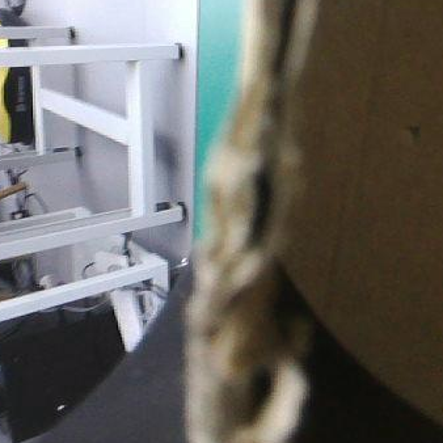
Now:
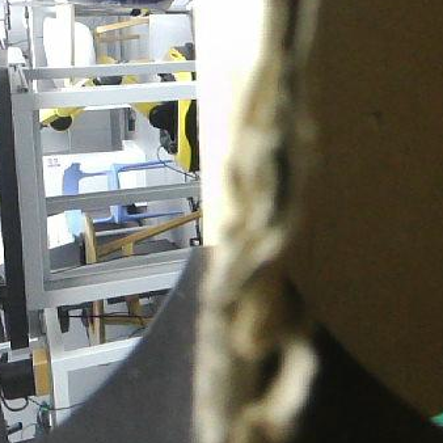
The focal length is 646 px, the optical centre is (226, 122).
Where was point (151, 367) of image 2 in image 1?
on the gripper
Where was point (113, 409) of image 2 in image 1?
on the gripper
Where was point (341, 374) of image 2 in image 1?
on the gripper
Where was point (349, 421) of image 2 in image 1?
on the gripper
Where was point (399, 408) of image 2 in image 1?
on the gripper
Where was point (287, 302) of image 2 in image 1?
on the gripper
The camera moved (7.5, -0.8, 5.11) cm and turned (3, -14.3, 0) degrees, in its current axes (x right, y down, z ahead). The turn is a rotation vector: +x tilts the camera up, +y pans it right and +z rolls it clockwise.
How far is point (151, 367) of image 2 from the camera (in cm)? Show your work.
In image 1: it moves with the camera, so can't triangulate
Estimated depth ≈ 7.8 cm
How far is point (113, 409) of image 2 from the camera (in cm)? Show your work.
In image 1: it moves with the camera, so can't triangulate
Estimated depth ≈ 6.9 cm
